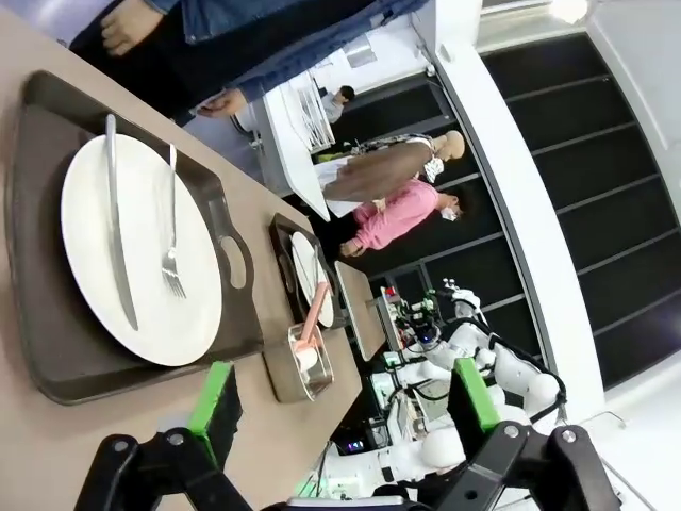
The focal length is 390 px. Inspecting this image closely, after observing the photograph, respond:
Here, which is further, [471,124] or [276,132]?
[471,124]

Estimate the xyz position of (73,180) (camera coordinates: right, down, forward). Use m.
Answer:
(-0.233, -0.071, 0.279)

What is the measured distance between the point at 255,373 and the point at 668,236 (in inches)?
221.90

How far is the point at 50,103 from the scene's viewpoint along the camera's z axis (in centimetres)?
27.5

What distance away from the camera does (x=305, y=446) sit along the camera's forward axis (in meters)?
0.615

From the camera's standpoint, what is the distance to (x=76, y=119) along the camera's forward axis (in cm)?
31.3

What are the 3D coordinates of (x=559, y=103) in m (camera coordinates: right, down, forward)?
(3.003, -2.153, 4.401)

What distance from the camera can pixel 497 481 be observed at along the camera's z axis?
0.075 meters

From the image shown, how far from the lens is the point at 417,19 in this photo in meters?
4.470

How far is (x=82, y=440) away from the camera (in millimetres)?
224

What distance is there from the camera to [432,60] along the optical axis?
4784 millimetres

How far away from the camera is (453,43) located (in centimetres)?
454.2

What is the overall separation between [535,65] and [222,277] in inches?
224.62

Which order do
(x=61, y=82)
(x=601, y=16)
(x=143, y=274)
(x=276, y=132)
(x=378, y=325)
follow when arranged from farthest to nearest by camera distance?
(x=601, y=16) > (x=378, y=325) > (x=276, y=132) > (x=143, y=274) > (x=61, y=82)

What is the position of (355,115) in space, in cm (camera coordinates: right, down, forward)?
(23.1, -206.4, 522.3)

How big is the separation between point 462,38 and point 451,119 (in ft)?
3.848

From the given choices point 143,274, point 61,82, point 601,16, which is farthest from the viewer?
point 601,16

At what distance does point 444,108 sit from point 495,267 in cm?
228.4

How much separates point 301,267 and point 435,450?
1.945 feet

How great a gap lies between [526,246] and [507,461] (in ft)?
15.701

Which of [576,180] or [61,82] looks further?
[576,180]

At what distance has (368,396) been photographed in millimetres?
2000

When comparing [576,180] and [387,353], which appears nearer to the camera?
[387,353]
